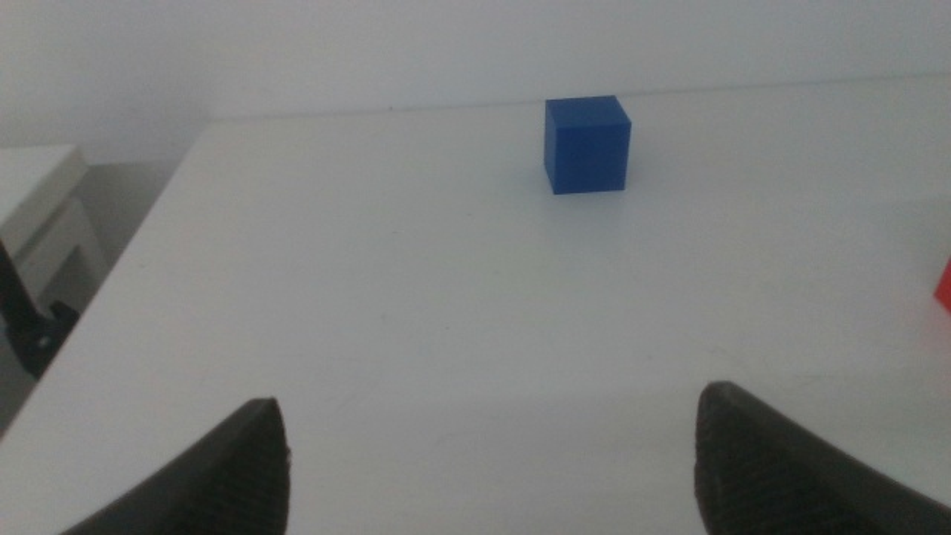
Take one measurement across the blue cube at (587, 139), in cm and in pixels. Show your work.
Actual span ≈ 6.5 cm
Edge pixels: (587, 97), (587, 190)
Span in the image = 190 - 97 = 93 px
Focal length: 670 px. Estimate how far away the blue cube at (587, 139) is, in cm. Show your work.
Distance from the camera = focal length × actual span / span in the image = 670 × 6.5 / 93 = 46.8 cm
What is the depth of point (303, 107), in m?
0.604
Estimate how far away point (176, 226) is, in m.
0.463
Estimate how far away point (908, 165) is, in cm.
48.4
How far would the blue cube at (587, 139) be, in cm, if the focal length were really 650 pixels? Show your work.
Distance from the camera = focal length × actual span / span in the image = 650 × 6.5 / 93 = 45.4 cm
